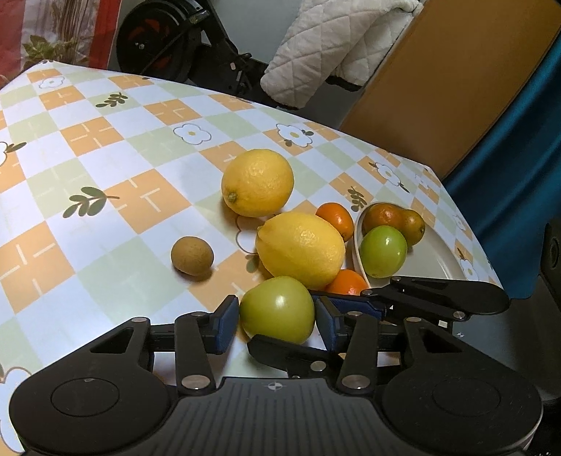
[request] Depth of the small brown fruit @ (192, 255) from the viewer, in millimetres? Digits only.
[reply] 168
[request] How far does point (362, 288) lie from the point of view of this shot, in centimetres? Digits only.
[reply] 20.1
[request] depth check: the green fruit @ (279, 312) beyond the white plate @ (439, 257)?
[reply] No
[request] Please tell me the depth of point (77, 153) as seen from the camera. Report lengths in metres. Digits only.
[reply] 0.196
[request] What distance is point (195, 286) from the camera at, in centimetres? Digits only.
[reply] 17.9
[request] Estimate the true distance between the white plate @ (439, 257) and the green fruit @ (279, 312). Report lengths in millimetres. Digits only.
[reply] 278
